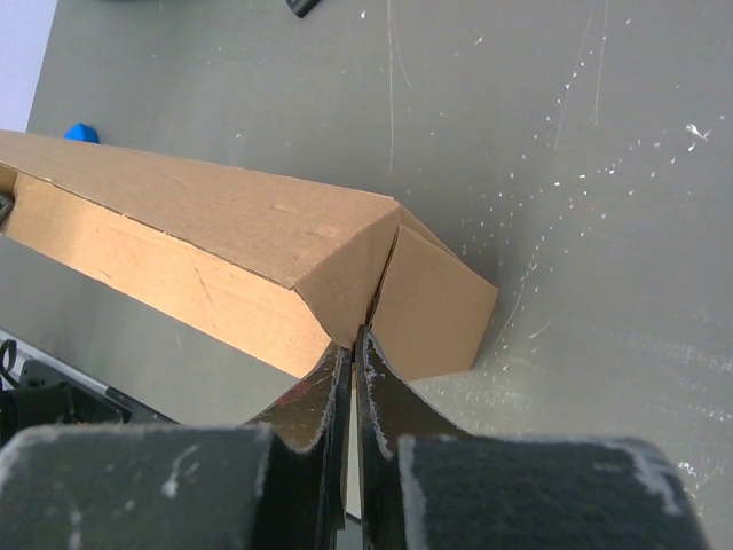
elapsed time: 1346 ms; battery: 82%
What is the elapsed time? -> 1346 ms
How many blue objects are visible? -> There is one blue object.
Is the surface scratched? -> Yes, it is.
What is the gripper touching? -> A brown cardboard box
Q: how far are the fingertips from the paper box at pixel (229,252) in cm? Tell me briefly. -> Estimated at 4.9 cm.
